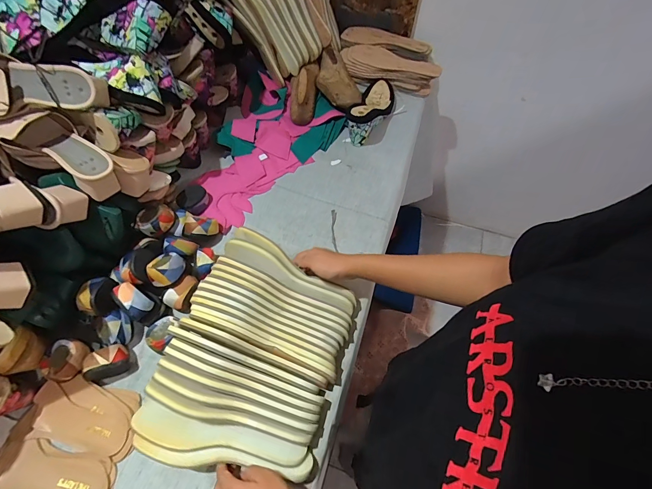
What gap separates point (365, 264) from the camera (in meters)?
0.486

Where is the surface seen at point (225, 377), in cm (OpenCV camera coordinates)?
(-14.3, 19.0, 46.5)

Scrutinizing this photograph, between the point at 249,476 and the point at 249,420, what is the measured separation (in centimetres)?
6.5

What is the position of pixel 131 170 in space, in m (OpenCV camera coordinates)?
(-0.319, -0.121, 0.534)

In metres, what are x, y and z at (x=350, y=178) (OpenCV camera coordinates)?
(0.054, -0.149, 0.732)

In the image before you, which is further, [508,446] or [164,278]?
[164,278]

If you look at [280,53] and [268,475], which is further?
[280,53]

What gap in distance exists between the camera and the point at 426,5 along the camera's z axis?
75.5 cm

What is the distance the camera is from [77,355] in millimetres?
501

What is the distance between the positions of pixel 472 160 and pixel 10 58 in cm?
110.4

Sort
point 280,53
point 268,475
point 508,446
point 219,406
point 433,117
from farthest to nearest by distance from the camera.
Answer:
point 433,117 > point 280,53 > point 219,406 > point 268,475 > point 508,446

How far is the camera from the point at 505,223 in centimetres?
134.5

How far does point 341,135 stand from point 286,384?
22.13 inches

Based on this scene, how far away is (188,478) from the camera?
0.469 metres

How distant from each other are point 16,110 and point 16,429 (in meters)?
0.475

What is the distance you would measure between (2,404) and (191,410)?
0.265 meters

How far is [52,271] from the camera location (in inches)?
19.61

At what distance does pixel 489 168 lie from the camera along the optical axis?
3.532 feet

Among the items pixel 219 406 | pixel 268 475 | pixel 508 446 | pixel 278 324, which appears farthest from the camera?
pixel 278 324

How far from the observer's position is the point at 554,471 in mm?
161

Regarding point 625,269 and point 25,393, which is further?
point 25,393

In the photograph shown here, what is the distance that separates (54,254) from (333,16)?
83.0 centimetres

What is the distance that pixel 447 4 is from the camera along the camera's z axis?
0.726 metres
